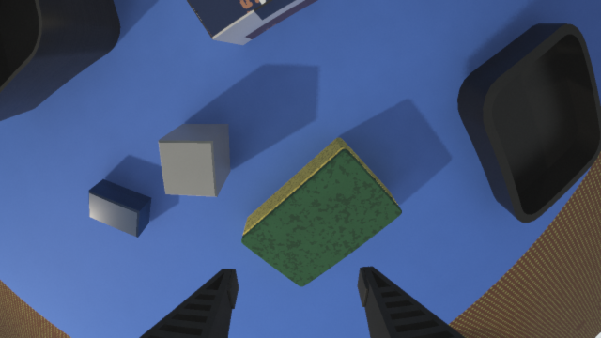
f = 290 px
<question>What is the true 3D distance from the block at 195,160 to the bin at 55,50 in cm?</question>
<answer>10.8 cm</answer>
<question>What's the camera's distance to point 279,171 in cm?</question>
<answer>Its depth is about 21.2 cm.</answer>
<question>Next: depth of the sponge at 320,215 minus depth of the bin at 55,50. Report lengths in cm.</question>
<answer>It's 7.5 cm farther away.</answer>
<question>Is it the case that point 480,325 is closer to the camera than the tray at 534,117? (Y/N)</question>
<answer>N</answer>
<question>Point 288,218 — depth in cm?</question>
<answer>Roughly 19.0 cm from the viewpoint.</answer>
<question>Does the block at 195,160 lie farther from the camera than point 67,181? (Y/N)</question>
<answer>N</answer>
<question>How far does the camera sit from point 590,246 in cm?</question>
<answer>It's about 120.5 cm away.</answer>
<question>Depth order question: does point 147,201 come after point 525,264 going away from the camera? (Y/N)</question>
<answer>N</answer>
